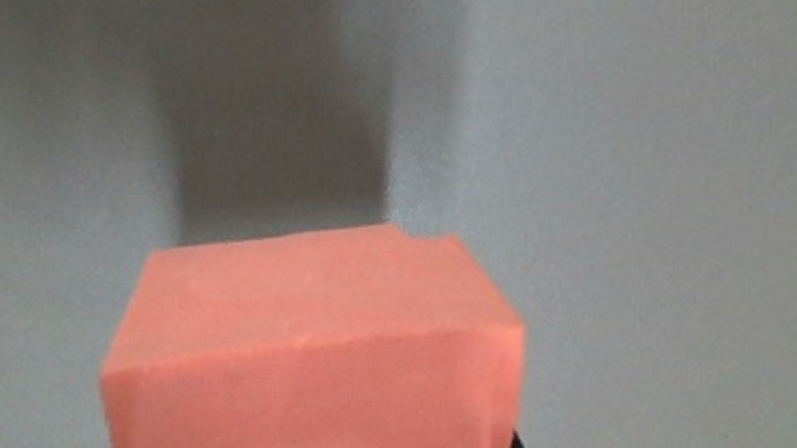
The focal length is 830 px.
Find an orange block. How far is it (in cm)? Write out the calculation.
Location: (311, 389)
Edges: (110, 432), (513, 432)
Span in the image = 513 - 110 = 403 px
Actual span ~ 6.1 cm
Depth = focal length * actual span / span in the image = 830 * 6.1 / 403 = 12.6 cm
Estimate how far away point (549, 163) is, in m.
0.257
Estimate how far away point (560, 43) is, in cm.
25.0
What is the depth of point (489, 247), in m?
0.260
